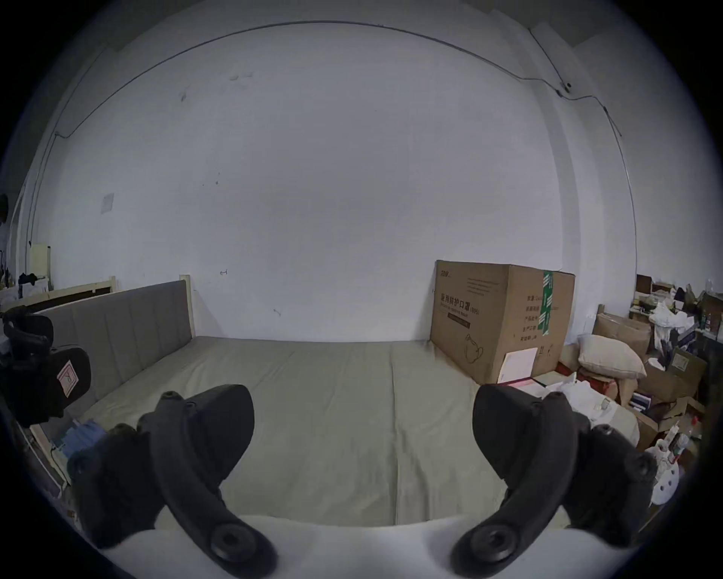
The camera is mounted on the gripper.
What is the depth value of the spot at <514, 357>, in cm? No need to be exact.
70 cm
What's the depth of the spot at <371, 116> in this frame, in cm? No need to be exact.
104 cm
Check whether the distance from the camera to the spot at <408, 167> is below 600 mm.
nope
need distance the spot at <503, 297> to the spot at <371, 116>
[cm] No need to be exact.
124 cm
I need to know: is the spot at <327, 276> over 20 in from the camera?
yep
